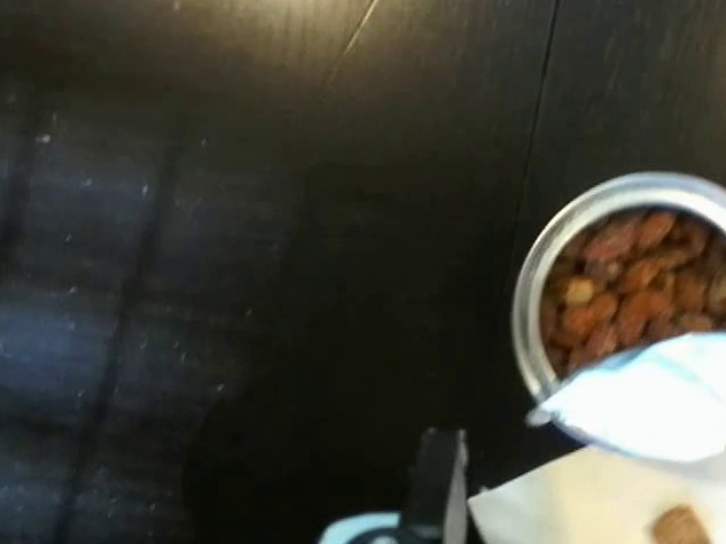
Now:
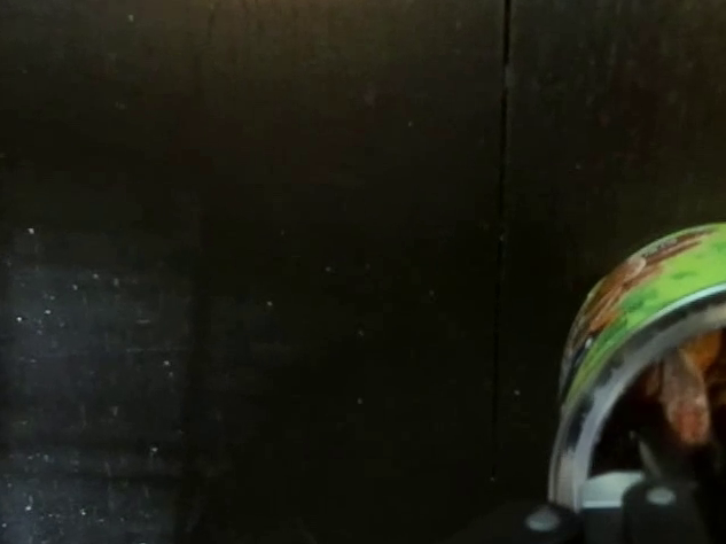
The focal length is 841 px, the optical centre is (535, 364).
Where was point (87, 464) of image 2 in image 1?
[196, 317]
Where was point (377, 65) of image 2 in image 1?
[462, 68]
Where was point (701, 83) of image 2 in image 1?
[664, 108]
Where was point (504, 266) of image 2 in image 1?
[521, 211]
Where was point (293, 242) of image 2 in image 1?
[382, 175]
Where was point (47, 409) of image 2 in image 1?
[178, 271]
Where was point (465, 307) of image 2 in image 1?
[491, 235]
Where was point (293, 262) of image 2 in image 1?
[379, 189]
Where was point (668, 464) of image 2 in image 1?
on the gripper
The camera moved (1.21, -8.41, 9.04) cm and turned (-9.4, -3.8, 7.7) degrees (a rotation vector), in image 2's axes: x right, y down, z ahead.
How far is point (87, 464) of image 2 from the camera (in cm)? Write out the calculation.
Match in image 1: (196, 317)
Lens distortion: small
Corrected for the turn = (196, 317) rotated by (9.4, 3.8, -7.7) degrees = (241, 222)
Disparity in y = 222 − 464 = -242 px
Pixels from centre = 222 − 364 = -142 px
Depth = (focal length × move down − pixels from centre × move ahead) ÷ disparity = (841 × (-8.41) − (-142) × 9.04) ÷ (-242) = (-7072.81 − (-1283.68)) ÷ (-242) = -5789.13 ÷ (-242) = 23.9 cm
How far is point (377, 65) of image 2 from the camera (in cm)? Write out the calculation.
Match in image 1: (462, 68)
Lens distortion: small
Corrected for the turn = (462, 68) rotated by (9.4, 3.8, -7.7) degrees = (463, -86)
Disparity in y = -86 − 65 = -151 px
Pixels from centre = -86 − 364 = -450 px
Depth = (focal length × move down − pixels from centre × move ahead) ÷ disparity = (841 × (-8.41) − (-450) × 9.04) ÷ (-151) = (-7072.81 − (-4068)) ÷ (-151) = -3004.81 ÷ (-151) = 19.9 cm
